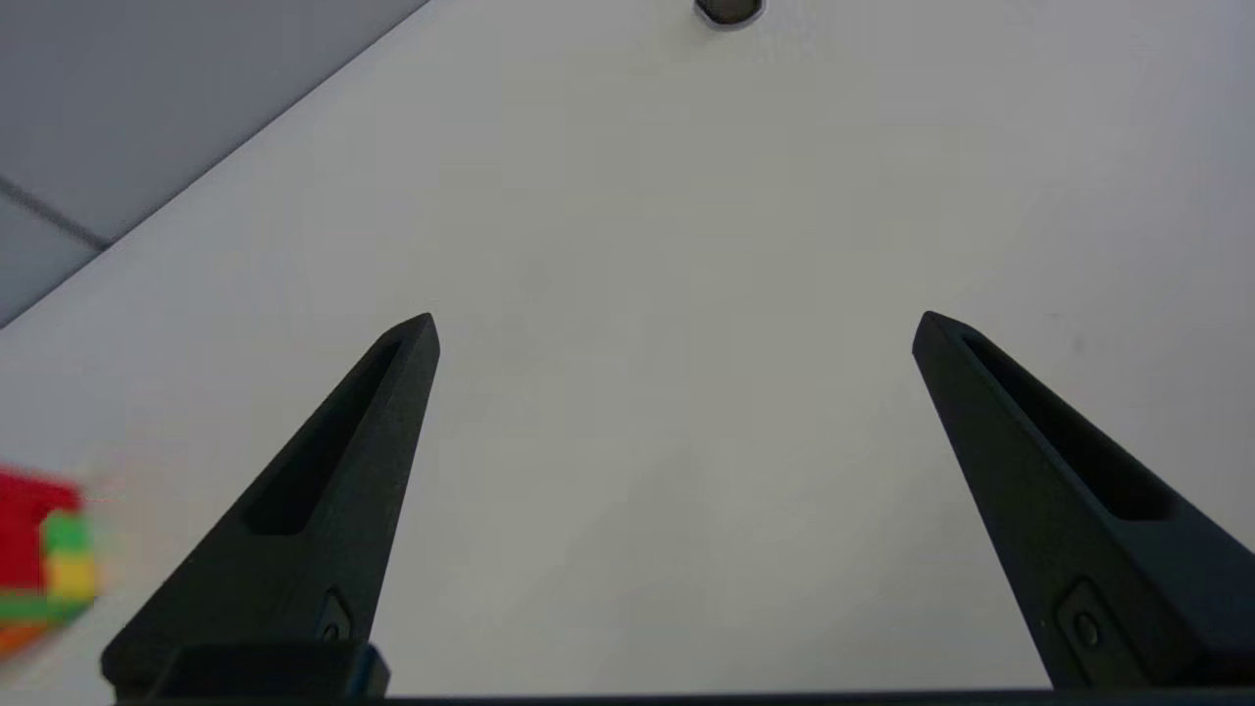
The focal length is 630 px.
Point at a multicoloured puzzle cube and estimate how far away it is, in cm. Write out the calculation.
Position in the image: (39, 549)
Opposite edges: (48, 479), (48, 632)
Apparent size = 632 - 479 = 153 px
Physical size ≈ 6.5 cm
Distance from the camera = focal length × physical size / apparent size = 630 × 6.5 / 153 = 26.8 cm
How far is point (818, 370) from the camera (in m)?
0.248
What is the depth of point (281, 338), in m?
0.300
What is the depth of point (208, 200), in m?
0.345
